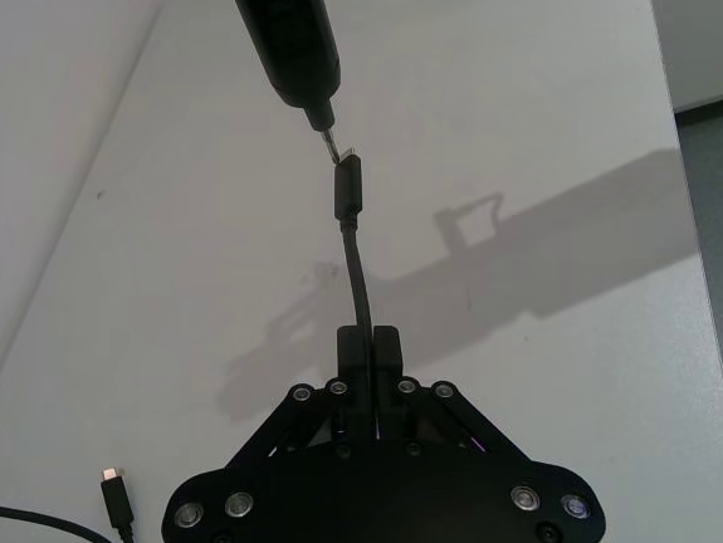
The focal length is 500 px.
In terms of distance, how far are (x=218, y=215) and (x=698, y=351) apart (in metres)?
0.320

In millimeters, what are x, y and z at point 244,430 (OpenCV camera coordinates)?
(-66, 89, 275)

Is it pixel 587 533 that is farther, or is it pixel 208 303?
pixel 208 303

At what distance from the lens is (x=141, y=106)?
1.692 feet

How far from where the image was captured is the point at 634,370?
23.9 centimetres

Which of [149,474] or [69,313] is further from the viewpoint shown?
[69,313]

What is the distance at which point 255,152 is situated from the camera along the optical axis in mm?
414

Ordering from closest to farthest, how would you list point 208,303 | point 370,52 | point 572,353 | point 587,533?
point 587,533 → point 572,353 → point 208,303 → point 370,52

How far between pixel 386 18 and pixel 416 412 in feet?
1.394

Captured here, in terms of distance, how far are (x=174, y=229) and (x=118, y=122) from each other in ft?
0.669

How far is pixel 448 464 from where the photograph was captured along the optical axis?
0.349 feet

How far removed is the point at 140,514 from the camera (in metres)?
0.262

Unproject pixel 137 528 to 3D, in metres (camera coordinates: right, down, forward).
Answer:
(-0.119, 0.137, 0.257)

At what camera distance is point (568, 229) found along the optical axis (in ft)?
0.942

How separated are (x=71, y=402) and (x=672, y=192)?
1.284 feet

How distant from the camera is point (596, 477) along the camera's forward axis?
0.219 metres

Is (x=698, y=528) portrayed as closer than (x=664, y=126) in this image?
Yes

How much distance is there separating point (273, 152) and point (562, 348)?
0.884ft

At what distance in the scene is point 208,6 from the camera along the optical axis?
1.984 ft

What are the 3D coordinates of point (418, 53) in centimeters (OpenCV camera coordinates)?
(4.8, -18.4, 41.9)

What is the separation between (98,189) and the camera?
454mm

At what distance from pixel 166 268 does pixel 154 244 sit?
0.033 metres

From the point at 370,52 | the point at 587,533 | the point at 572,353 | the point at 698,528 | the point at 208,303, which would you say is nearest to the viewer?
the point at 587,533
